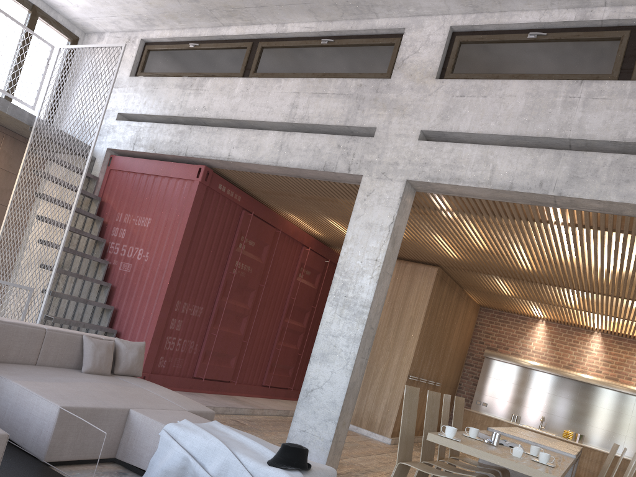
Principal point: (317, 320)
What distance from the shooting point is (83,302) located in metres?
7.07

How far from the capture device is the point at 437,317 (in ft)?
33.5

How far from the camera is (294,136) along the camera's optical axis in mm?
6567

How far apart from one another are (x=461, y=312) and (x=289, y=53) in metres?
6.56

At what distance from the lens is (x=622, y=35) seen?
16.7 ft

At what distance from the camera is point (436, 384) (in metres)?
11.2

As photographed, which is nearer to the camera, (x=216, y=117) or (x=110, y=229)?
(x=216, y=117)

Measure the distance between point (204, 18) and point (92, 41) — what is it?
98.9 inches

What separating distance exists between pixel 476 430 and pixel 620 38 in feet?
12.9

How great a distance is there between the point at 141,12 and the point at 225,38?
1.32m

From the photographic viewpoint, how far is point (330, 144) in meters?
6.31

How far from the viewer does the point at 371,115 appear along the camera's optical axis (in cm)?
612

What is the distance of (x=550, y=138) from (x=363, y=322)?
8.32 feet

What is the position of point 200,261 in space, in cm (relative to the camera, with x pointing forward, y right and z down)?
(770, -166, -84)

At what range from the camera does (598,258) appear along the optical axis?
6.75m

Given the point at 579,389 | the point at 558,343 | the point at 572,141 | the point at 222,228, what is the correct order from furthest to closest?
the point at 558,343 → the point at 579,389 → the point at 222,228 → the point at 572,141

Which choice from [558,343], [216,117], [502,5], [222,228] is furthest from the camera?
[558,343]

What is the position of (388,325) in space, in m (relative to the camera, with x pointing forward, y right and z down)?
(9.79, 1.27, 0.08)

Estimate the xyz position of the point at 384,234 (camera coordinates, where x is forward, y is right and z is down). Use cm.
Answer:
(579, 71, -92)

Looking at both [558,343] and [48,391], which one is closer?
[48,391]

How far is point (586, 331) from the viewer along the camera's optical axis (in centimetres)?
1191

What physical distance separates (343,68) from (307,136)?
37.2 inches

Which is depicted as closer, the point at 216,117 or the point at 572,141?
the point at 572,141
